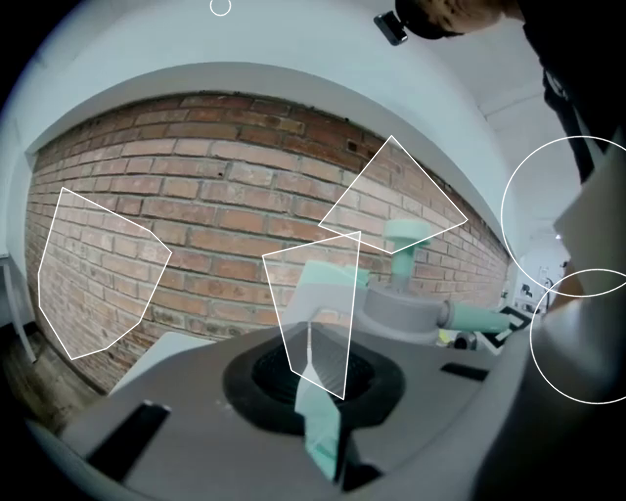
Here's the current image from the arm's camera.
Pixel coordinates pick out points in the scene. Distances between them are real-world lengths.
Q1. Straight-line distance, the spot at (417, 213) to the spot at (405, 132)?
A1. 0.29 m

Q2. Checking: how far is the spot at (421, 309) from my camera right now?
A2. 0.08 m

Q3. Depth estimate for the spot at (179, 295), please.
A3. 0.30 m

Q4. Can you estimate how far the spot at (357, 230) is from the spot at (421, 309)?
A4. 0.36 m

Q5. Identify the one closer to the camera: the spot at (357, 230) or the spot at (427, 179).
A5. the spot at (357, 230)

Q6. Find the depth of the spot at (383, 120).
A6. 0.31 m

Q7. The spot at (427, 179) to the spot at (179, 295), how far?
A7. 0.95 m

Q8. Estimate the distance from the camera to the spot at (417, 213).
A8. 0.48 m

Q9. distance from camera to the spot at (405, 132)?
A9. 0.32 m

